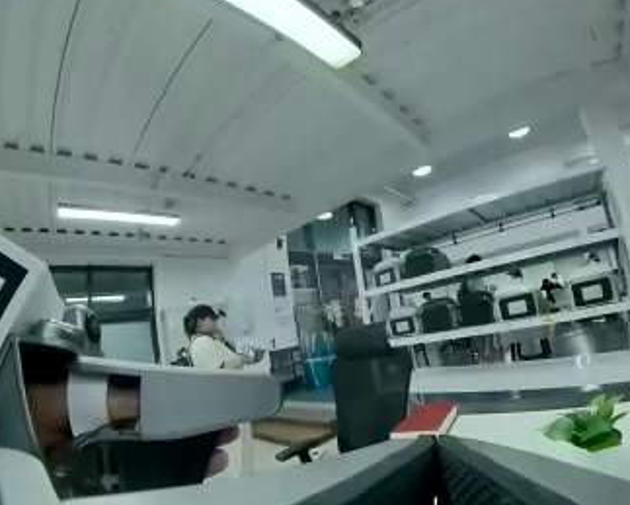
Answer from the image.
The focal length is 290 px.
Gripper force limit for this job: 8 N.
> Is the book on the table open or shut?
Shut
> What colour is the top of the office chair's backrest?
The top of the chair's backrest is black.
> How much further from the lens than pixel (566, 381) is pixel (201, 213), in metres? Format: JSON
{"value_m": 2.88}
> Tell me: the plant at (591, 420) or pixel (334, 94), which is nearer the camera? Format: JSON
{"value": "plant at (591, 420)"}
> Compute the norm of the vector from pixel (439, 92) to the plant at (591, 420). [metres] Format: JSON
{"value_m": 2.58}
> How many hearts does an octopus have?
An octopus has three hearts.
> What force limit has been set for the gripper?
The gripper's force limit is set to 8 N.
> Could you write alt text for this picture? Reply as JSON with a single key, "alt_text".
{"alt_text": "Tilted wide-angle view of a workspace with a seated person, an office chair, shelves of equipment cases and a leafy plant on a table"}
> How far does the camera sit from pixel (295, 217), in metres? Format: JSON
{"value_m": 4.24}
